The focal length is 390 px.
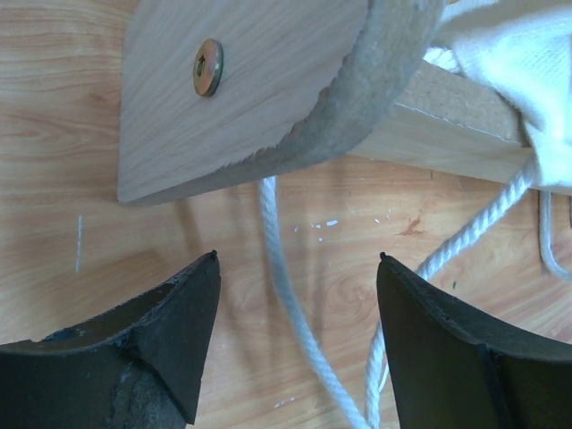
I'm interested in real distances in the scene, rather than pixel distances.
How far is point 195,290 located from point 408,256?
0.618ft

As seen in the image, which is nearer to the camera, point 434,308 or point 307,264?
point 434,308

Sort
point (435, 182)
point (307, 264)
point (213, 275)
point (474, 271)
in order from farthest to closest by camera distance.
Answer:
1. point (474, 271)
2. point (435, 182)
3. point (307, 264)
4. point (213, 275)

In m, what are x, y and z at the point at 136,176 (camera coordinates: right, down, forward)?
(-0.053, -0.013, 0.138)

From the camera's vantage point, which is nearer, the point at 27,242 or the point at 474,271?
the point at 27,242

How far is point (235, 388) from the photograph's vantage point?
188mm

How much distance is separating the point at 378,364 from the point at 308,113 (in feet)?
0.654

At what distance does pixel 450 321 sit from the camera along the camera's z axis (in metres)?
0.084

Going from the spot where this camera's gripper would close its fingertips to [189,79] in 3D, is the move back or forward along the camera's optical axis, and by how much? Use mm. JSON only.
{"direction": "back", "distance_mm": 52}

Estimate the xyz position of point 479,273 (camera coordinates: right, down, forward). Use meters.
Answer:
(0.163, 0.049, 0.316)

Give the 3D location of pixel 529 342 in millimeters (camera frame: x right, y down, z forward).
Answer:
(46, 24, 70)

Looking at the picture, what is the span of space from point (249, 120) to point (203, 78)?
2.3 cm

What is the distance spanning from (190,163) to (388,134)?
0.175 feet

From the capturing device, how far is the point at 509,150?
0.121 metres

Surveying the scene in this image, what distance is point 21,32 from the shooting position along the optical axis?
5.86 inches

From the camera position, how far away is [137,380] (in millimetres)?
74

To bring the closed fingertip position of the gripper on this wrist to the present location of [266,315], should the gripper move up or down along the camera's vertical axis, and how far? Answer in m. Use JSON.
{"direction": "down", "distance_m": 0.033}

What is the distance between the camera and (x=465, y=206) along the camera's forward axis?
1.014 feet

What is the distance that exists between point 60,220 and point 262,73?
0.400 feet

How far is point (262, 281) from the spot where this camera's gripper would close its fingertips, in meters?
0.056

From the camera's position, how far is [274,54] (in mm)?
65

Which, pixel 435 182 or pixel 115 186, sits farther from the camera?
pixel 435 182

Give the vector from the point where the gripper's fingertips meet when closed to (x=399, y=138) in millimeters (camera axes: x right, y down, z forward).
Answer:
(28, -41, -37)

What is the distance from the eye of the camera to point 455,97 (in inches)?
3.67

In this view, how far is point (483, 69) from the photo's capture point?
9.7 centimetres

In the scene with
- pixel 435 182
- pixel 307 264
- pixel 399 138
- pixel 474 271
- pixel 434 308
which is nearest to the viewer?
pixel 434 308

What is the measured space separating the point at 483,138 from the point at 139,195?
0.358ft
